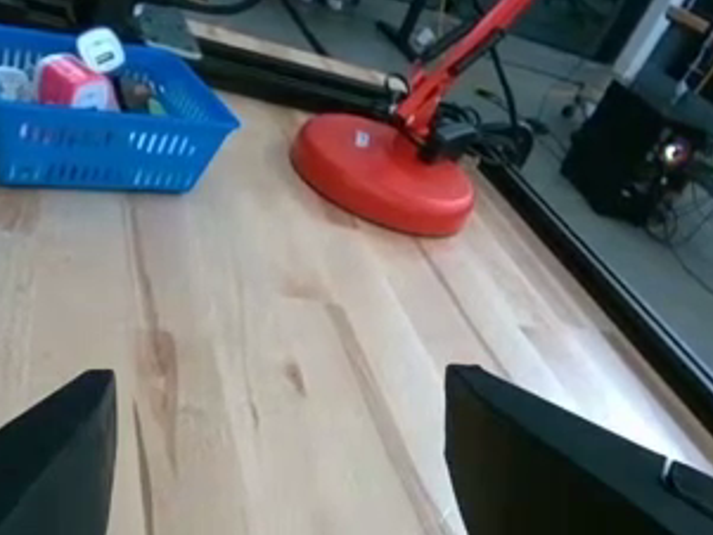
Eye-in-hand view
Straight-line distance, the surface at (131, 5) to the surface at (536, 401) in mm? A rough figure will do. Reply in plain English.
I get 599 millimeters.
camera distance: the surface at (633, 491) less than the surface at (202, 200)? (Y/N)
Y
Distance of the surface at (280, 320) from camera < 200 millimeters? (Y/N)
N
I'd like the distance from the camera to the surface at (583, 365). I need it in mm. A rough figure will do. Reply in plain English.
The camera is 515 millimeters from the surface at (583, 365).
